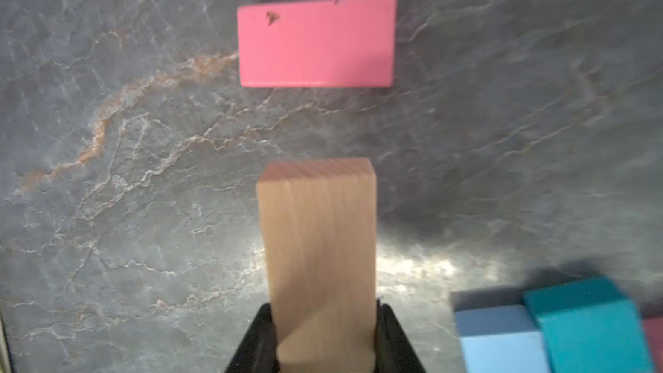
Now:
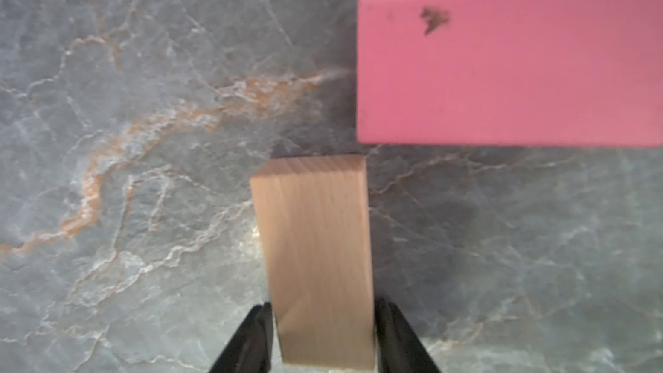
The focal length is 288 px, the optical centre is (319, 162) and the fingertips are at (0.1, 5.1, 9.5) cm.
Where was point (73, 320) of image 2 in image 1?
[76, 232]
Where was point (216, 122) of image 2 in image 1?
[177, 84]
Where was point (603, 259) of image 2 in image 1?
[404, 174]
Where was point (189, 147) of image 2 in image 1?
[160, 100]
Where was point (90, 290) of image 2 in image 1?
[90, 207]
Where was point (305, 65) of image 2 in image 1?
[226, 48]
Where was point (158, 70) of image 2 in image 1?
[146, 52]
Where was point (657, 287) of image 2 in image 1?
[439, 194]
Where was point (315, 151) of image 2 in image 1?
[232, 102]
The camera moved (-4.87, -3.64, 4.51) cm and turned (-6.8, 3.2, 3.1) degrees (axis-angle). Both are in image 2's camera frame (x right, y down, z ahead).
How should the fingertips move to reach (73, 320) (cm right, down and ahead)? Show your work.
Same point in image 1: (76, 232)
Lens distortion: small
Without the rotation = (76, 232) rotated by (6.8, -3.2, -3.1) degrees = (57, 213)
Disparity in y = 213 - 320 = -107 px
Pixels from centre = 213 - 162 = 51 px
Depth = (focal length × move down - pixels from centre × move ahead) / disparity = (288 × (-3.64) - 51 × 4.51) / (-107) = (-1048.32 - 230.01) / (-107) = -1278.33 / (-107) = 11.9 cm
Right of the camera ≈ -10.2 cm
Down from the camera ≈ 6.1 cm
From the fingertips = (right, down, depth) - fingertips = (-10.2, 6.1, 11.9) - (0.1, 5.1, 9.5) = (-10.3, 1.0, 2.4) cm
Is that point where the fingertips would close? no
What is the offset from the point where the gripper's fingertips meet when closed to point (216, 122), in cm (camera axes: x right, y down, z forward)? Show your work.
Same point in image 1: (177, 84)
Lens distortion: small
Without the rotation = (177, 84) rotated by (6.8, -3.2, -3.1) degrees = (145, 52)
Disparity in x = 145 - 216 = -71 px
Pixels from centre = 145 - 319 = -174 px
Depth = (focal length × move right - pixels from centre × move ahead) / disparity = (288 × (-4.87) - (-174) × 4.51) / (-71) = (-1402.56 - (-784.74)) / (-71) = -617.82 / (-71) = 8.7 cm
Right of the camera = (x - centre x) × depth / focal length = (216 - 319) × 8.7 / 288 = -3.1 cm
Down from the camera = (y - centre y) × depth / focal length = (122 - 162) × 8.7 / 288 = -1.2 cm
From the fingertips = (right, down, depth) - fingertips = (-3.1, -1.2, 8.7) - (0.1, 5.1, 9.5) = (-3.2, -6.3, -0.8) cm
Is that point where the fingertips would close? no
